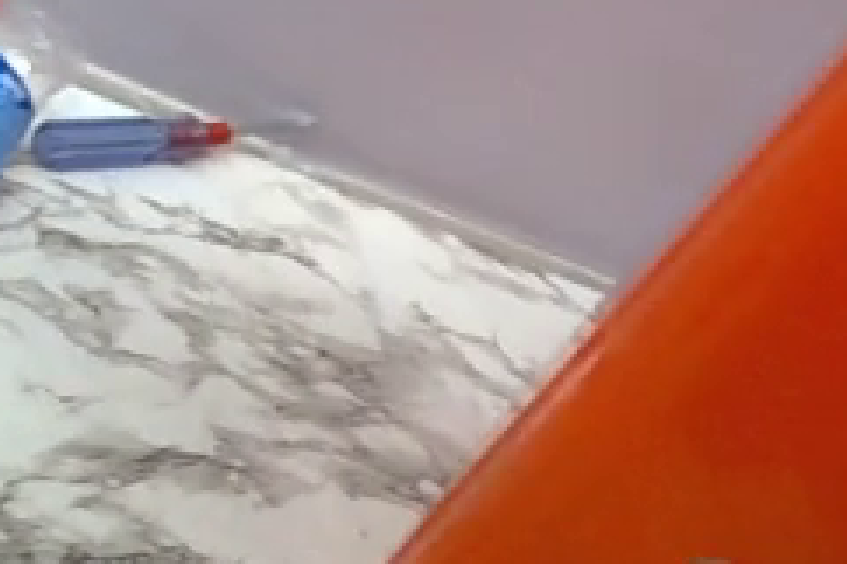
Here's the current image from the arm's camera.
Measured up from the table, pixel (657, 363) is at 0.198 m.
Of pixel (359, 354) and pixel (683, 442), pixel (359, 354) is lower.
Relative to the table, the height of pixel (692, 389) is 0.202 m.
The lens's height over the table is 0.394 m.
